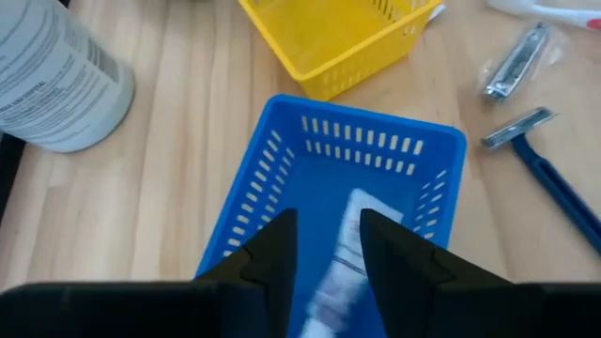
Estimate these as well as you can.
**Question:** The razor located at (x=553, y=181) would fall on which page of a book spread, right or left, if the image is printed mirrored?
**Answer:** left

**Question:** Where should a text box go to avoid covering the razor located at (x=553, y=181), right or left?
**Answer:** left

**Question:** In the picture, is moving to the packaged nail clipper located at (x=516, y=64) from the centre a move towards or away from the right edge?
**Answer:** towards

